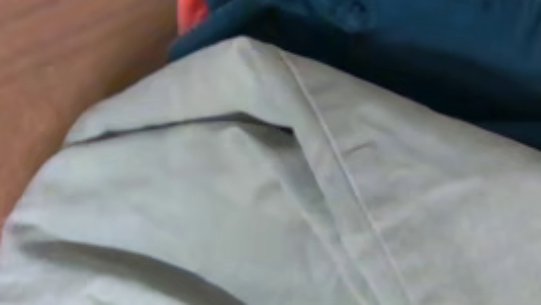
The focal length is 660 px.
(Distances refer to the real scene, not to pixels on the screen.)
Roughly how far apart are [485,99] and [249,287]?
122mm

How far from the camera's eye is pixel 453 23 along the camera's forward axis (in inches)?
10.34

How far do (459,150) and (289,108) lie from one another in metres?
0.06

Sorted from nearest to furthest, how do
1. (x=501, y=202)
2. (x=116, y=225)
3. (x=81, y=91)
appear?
1. (x=501, y=202)
2. (x=116, y=225)
3. (x=81, y=91)

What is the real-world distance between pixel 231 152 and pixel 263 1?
6.0 cm

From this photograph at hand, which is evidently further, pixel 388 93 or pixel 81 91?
pixel 81 91

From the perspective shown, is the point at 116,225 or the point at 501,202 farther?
the point at 116,225

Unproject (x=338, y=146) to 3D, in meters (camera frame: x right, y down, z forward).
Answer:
(0.023, -0.002, 0.217)

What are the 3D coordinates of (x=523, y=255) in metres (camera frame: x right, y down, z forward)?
(0.086, 0.035, 0.211)

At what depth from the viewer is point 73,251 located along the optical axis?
0.29m

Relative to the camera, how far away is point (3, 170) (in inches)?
13.62

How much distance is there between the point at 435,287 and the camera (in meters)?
0.21

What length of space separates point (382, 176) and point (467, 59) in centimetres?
8.0

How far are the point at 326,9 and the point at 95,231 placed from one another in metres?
0.13

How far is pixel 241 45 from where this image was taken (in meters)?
0.23

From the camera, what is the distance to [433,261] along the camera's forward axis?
21.4 centimetres

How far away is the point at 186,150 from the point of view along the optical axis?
0.26 m

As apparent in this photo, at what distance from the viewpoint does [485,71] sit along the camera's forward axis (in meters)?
0.26

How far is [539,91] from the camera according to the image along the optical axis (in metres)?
0.26

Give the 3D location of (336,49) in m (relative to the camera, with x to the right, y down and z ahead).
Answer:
(0.026, -0.040, 0.258)

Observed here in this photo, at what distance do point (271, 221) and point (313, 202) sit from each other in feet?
0.10

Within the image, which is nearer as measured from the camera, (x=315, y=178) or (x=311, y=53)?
(x=315, y=178)

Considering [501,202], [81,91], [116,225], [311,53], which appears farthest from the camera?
[81,91]
